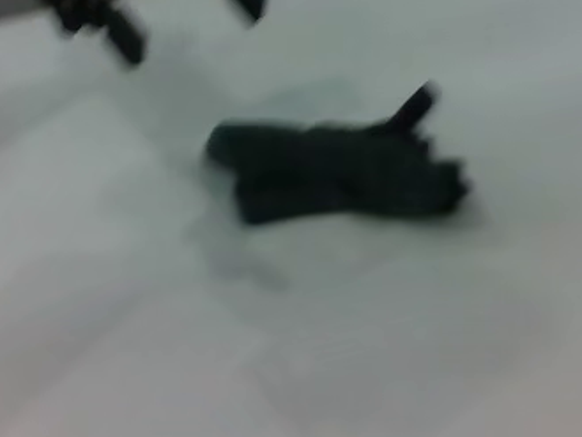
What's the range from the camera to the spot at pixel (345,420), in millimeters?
Looks like 418 millimeters.
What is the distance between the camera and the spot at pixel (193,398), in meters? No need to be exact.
Approximately 0.44 meters.
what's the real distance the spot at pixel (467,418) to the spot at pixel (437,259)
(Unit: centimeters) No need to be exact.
The distance is about 10 centimeters.
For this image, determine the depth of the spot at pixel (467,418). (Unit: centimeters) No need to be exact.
41 centimeters.
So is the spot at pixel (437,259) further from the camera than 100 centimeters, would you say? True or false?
False
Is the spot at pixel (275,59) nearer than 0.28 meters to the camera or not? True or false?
False
